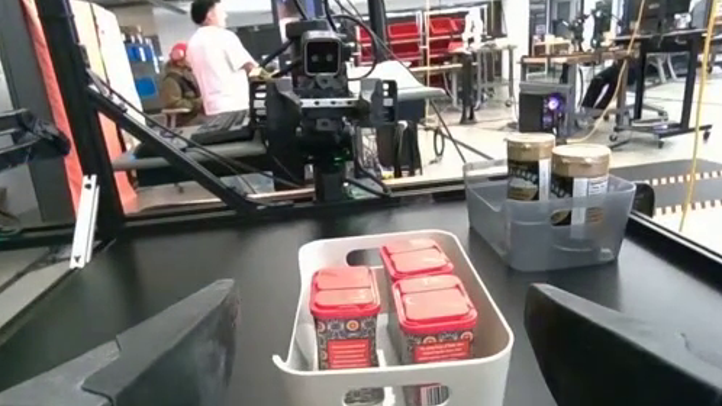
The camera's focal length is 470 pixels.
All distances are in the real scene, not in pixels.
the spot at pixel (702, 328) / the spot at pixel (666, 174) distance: 2.6 meters
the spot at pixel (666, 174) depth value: 2.6 meters
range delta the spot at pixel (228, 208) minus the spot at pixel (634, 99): -3.0 meters
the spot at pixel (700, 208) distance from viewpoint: 2.1 meters
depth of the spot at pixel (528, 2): 4.0 meters
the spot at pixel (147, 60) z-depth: 3.6 meters
